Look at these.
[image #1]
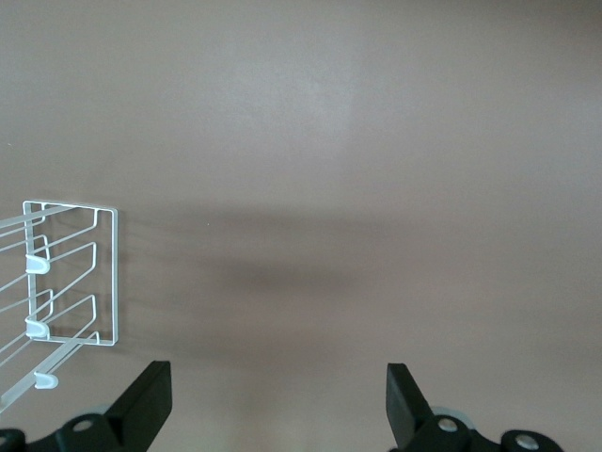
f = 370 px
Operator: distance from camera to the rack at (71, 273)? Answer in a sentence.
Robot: It's roughly 22.7 in from the lens.
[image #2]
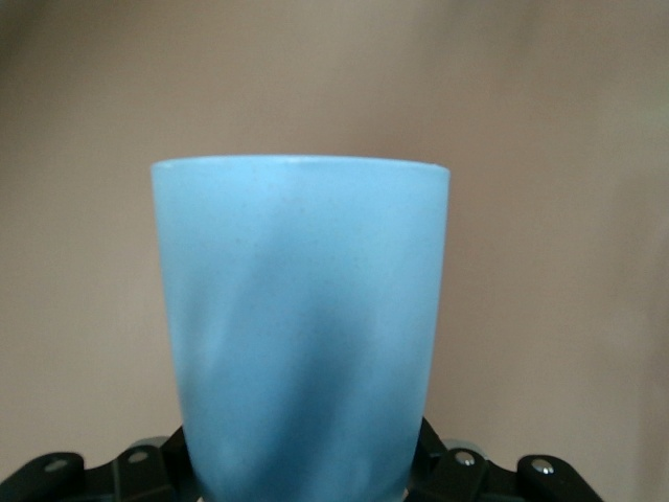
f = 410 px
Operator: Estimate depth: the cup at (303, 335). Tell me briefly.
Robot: Somewhere near 3.2 in.
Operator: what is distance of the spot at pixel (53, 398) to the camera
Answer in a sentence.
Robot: It's 15.9 in away.
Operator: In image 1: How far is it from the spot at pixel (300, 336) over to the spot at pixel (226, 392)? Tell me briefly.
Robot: Best guess: 6.6 in.
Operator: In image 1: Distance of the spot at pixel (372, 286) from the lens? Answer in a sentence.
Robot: That's 23.4 in.
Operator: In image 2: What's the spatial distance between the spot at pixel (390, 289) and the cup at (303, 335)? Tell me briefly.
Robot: About 0.8 in, straight-line.
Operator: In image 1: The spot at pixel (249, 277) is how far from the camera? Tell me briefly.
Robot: Somewhere near 23.1 in.
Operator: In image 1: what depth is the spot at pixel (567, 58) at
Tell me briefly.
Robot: Roughly 20.5 in.
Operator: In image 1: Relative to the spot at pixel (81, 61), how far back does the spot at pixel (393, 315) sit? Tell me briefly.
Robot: About 4.0 in further away.
